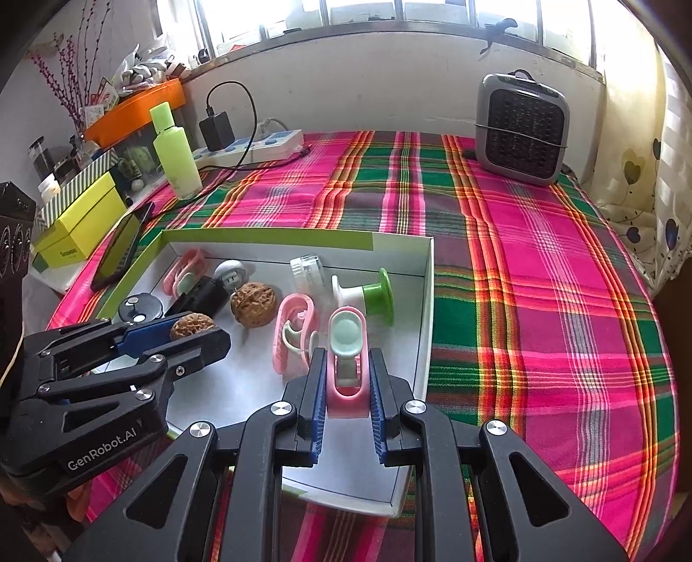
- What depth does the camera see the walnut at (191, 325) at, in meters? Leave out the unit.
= 0.133
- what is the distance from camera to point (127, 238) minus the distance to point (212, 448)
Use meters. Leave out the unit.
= 0.214
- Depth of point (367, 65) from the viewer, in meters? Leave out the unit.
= 0.371
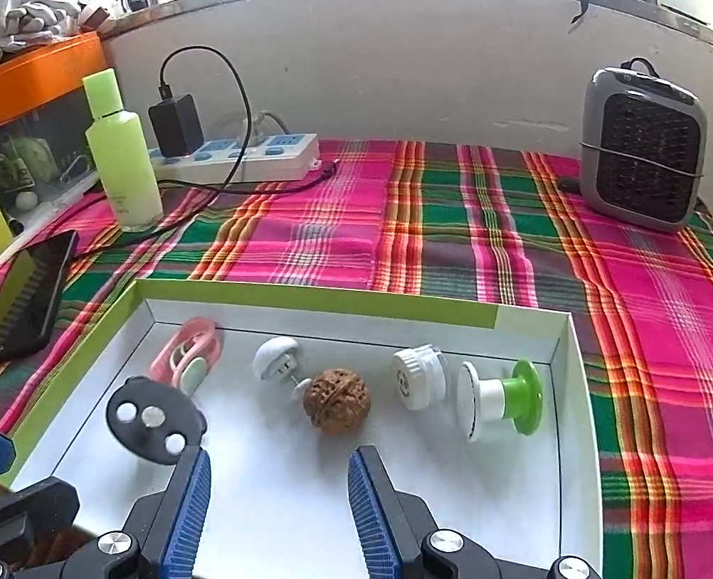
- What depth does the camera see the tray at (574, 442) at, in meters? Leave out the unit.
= 0.160
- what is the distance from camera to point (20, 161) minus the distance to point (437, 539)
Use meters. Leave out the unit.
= 0.377
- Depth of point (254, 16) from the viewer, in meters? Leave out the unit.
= 0.503
